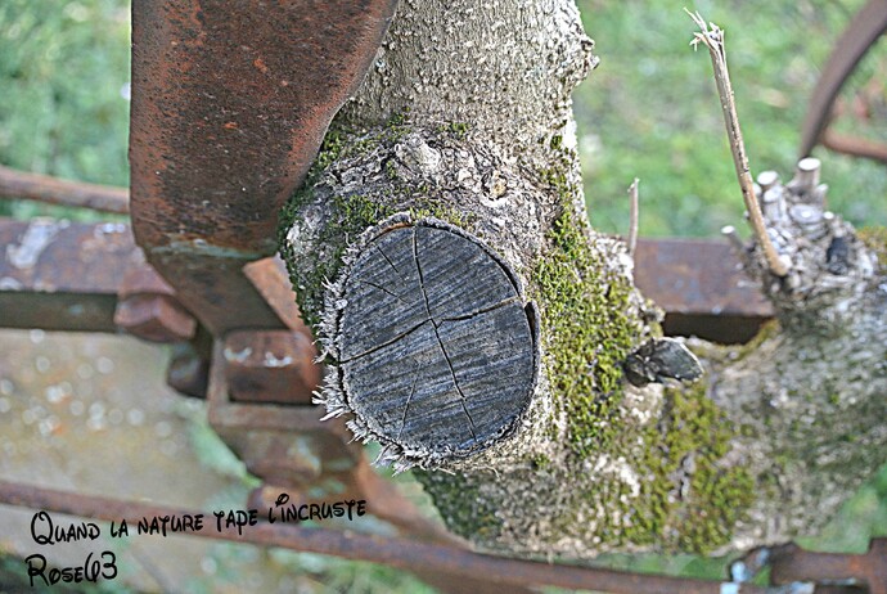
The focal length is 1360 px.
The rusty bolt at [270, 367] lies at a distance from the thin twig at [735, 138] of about 23.6 centimetres.
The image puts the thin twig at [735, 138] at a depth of 44.9 centimetres.
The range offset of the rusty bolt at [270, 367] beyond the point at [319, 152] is 14.3 centimetres.
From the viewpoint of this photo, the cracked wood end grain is 40.6 centimetres away.
